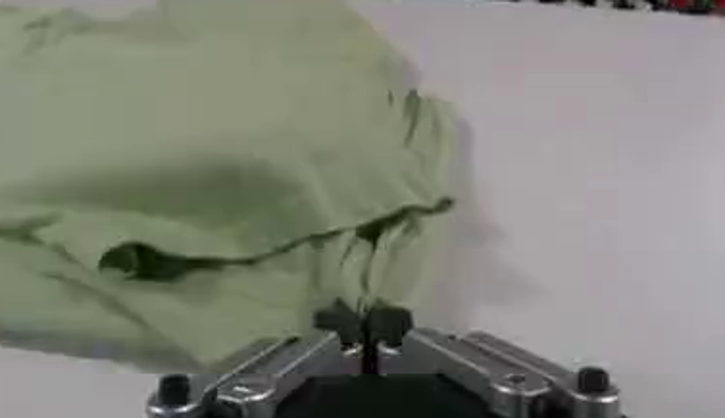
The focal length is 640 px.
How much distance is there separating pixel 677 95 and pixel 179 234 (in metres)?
0.337

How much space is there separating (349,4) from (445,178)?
0.888ft

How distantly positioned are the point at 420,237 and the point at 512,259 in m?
0.041

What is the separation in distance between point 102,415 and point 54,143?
183 mm

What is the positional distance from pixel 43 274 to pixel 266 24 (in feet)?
0.937

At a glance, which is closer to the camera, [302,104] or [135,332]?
[135,332]

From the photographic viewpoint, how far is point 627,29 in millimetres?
524

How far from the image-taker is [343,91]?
0.391 meters

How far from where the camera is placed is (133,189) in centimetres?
29.2

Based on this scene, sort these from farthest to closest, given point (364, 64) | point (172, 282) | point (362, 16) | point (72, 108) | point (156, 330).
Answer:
1. point (362, 16)
2. point (364, 64)
3. point (72, 108)
4. point (172, 282)
5. point (156, 330)

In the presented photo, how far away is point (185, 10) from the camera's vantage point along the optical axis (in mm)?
498

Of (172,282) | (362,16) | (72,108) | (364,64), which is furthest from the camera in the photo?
(362,16)

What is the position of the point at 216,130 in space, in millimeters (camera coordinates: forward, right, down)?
(343, -79, -43)

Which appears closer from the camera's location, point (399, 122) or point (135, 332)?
point (135, 332)

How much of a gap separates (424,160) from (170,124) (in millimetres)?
142

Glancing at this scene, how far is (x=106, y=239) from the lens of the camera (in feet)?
0.883

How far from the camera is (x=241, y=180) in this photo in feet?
0.943

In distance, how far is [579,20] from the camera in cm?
53.7

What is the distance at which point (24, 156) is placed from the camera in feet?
1.053

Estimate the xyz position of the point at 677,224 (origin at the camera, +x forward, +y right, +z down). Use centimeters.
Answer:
(30.5, 14.9, 0.7)

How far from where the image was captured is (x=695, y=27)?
0.533 meters

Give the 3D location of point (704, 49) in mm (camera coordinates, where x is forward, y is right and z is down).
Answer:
(498, 268, -125)

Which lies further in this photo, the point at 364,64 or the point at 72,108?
the point at 364,64
